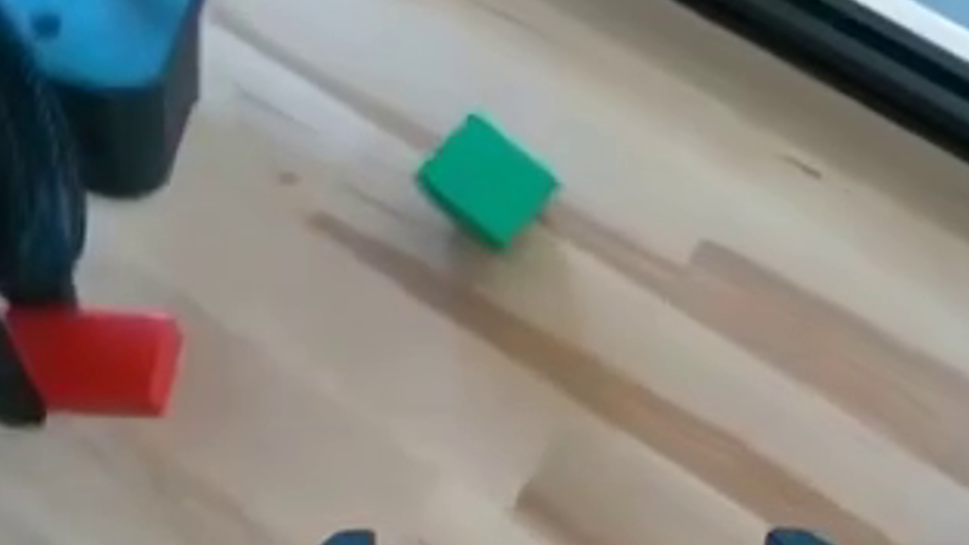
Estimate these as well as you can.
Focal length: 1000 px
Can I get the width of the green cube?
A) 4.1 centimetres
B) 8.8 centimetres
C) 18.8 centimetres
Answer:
A
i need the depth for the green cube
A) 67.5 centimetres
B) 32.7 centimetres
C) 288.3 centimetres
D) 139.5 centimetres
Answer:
B
